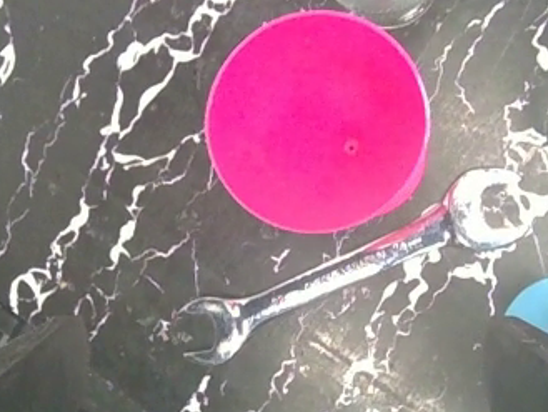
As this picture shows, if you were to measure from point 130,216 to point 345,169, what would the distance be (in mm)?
221

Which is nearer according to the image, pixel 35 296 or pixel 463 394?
pixel 463 394

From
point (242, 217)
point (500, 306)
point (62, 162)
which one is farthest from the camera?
point (62, 162)

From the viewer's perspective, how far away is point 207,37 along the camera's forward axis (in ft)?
1.491

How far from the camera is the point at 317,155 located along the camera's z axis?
0.283 metres

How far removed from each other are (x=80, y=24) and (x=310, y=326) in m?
0.243

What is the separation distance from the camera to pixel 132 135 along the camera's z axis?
465 millimetres

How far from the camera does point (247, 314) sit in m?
0.442

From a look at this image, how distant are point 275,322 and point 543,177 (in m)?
0.179

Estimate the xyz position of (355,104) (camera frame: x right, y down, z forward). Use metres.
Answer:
(0.032, -0.039, 0.284)

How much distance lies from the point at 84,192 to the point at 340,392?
207 millimetres

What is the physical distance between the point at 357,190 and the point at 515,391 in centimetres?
15.5

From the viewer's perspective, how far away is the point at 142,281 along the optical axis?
462mm

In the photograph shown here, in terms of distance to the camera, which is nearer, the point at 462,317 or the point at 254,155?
the point at 254,155

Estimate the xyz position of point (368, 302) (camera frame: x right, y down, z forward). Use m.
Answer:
(0.057, 0.058, 0.429)

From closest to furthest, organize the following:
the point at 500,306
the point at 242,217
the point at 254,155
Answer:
the point at 254,155 < the point at 500,306 < the point at 242,217

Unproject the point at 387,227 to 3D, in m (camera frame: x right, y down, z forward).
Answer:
(0.067, 0.013, 0.428)

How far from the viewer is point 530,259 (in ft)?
1.338

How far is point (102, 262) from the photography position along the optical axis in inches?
18.47

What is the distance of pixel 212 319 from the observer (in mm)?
447

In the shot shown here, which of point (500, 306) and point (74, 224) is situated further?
point (74, 224)

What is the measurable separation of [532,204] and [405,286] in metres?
0.086

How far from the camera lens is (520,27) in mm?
412
